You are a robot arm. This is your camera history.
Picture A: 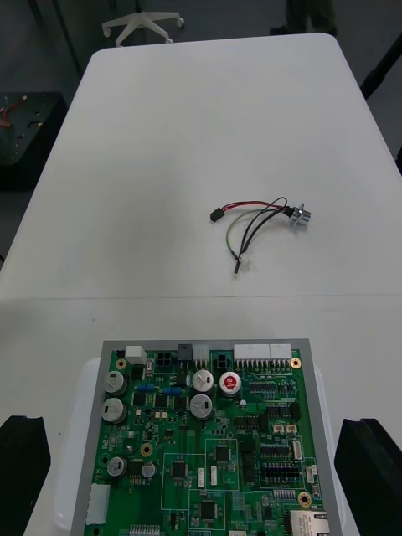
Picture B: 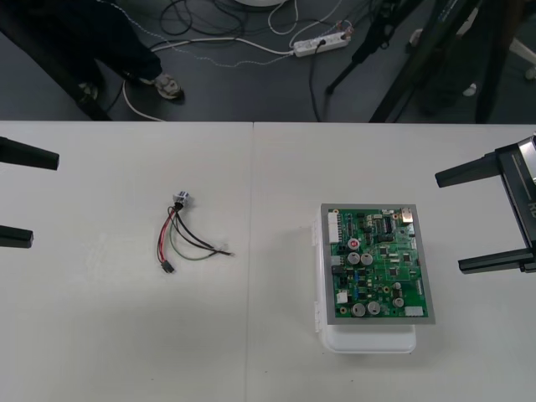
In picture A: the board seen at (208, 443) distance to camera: 261 millimetres
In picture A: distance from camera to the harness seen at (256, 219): 577 millimetres
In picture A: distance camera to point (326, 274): 507 millimetres
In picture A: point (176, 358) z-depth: 295 millimetres
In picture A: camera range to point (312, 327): 461 millimetres
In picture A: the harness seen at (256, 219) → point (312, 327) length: 213 millimetres
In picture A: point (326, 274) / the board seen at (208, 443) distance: 339 millimetres
